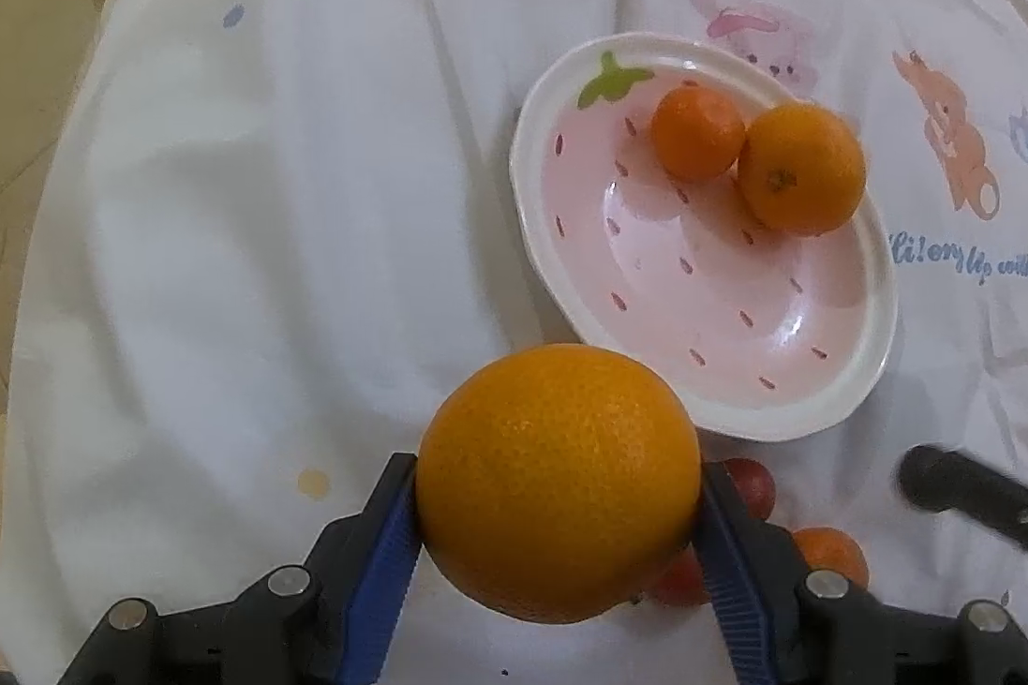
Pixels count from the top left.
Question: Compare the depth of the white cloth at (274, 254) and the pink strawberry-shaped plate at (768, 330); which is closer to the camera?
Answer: the white cloth

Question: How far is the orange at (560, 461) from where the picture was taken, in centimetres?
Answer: 9.3 centimetres

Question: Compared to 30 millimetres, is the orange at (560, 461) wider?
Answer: yes

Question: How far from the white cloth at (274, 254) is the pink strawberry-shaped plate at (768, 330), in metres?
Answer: 0.205 metres

